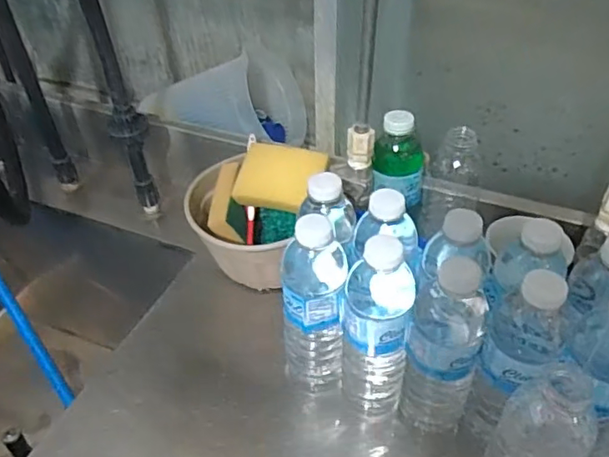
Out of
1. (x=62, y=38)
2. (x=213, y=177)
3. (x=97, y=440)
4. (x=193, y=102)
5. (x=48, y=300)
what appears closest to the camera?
(x=97, y=440)

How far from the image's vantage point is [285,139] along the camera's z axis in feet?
2.758

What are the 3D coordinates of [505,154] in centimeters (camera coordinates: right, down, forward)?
(25.3, -9.3, 70.8)

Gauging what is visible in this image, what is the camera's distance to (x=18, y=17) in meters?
0.998

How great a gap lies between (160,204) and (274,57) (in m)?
0.269

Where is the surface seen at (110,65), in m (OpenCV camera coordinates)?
(-0.226, -0.190, 0.657)

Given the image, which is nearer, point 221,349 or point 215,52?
point 221,349

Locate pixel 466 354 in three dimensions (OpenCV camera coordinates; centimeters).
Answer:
(13.3, 10.3, 46.4)

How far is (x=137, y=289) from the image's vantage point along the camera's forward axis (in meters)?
0.903

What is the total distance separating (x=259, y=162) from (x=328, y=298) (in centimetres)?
24.4

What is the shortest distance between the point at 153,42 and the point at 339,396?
0.638 meters

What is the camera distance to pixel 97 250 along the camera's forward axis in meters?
0.897

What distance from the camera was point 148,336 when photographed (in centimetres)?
63.7

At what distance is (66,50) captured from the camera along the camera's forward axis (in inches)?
38.98

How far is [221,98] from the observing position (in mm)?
767

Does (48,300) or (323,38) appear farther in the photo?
(48,300)

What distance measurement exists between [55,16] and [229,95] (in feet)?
1.394

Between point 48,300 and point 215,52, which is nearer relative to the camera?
point 215,52

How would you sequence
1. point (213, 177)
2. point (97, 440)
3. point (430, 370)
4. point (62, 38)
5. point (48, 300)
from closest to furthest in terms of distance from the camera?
point (430, 370) < point (97, 440) < point (213, 177) < point (62, 38) < point (48, 300)

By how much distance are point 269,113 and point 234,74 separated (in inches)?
5.28

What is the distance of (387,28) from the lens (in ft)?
2.237

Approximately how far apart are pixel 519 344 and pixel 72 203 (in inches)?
26.52

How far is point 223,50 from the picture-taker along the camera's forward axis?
84.9 centimetres
